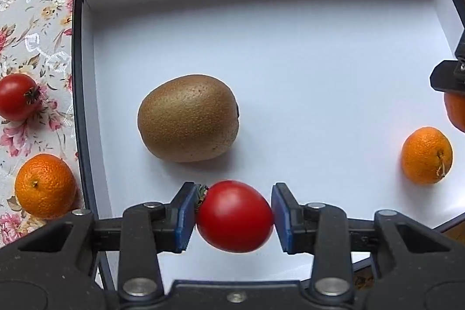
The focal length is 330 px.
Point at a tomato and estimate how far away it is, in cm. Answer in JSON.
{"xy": [233, 219], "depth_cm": 12.8}
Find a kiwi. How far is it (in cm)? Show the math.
Pixel: (187, 118)
Opposite edges: (138, 125), (238, 112)
Size in pixels = sqrt((238 - 138)**2 + (125 - 112)**2) = 101 px
Actual size ~ 5.6 cm
Depth = focal length * actual size / size in pixels = 330 * 5.6 / 101 = 18.3 cm
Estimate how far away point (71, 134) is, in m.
0.201
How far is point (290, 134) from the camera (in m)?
0.221
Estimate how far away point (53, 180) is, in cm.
16.7
